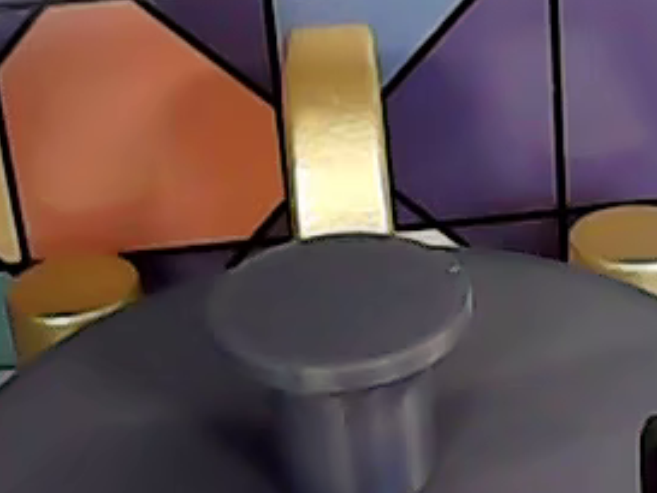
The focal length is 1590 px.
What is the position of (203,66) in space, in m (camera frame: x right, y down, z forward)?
(-0.025, -0.036, 0.316)

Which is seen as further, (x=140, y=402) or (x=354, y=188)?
(x=354, y=188)

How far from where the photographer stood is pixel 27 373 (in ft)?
0.650

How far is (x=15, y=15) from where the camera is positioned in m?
0.312

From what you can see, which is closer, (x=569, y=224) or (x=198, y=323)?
(x=198, y=323)

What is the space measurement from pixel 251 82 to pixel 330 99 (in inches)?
2.79

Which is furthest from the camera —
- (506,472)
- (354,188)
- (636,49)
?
(636,49)

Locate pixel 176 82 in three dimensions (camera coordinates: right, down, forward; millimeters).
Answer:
(-30, -33, 318)

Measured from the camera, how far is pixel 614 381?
0.181 m

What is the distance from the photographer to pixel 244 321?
0.164m

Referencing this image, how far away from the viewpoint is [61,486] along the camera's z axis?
0.176 metres

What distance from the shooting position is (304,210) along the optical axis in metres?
0.248

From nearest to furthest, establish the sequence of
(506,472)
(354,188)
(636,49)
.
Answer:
(506,472)
(354,188)
(636,49)

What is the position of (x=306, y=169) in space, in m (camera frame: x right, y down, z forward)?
(-0.003, -0.012, 0.247)

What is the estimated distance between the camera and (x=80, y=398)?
192 mm

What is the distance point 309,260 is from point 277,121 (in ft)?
0.487

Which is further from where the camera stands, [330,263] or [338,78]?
[338,78]

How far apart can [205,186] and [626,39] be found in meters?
0.091

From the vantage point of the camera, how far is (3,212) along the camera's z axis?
333 mm

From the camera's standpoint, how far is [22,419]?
0.189m

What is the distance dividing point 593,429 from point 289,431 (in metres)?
0.035

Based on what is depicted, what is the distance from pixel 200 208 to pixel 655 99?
0.315 feet
